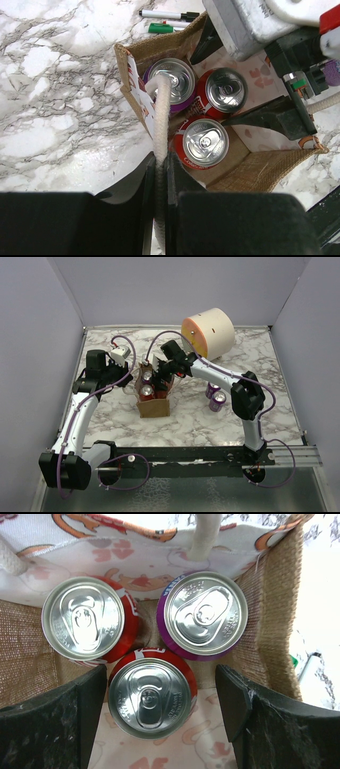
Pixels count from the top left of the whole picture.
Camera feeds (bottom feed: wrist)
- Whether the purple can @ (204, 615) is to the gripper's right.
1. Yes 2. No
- 1.
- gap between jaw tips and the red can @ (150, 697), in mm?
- 24 mm.
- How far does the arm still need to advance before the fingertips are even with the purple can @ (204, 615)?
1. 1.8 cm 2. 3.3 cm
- 1.
